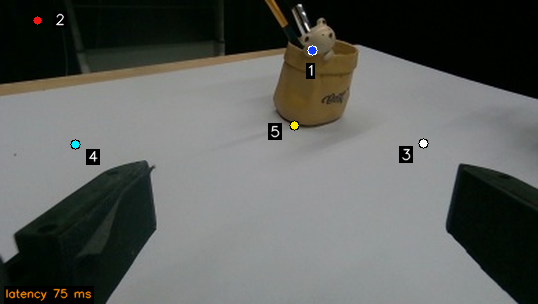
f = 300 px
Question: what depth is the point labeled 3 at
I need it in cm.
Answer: 31.9 cm, roughly.

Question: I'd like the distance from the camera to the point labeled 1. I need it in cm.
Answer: Somewhere near 27.8 cm.

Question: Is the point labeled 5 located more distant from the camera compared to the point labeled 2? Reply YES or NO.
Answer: NO

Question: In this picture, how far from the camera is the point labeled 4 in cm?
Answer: That's 26.3 cm.

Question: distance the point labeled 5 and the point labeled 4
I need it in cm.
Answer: Around 21.0 cm.

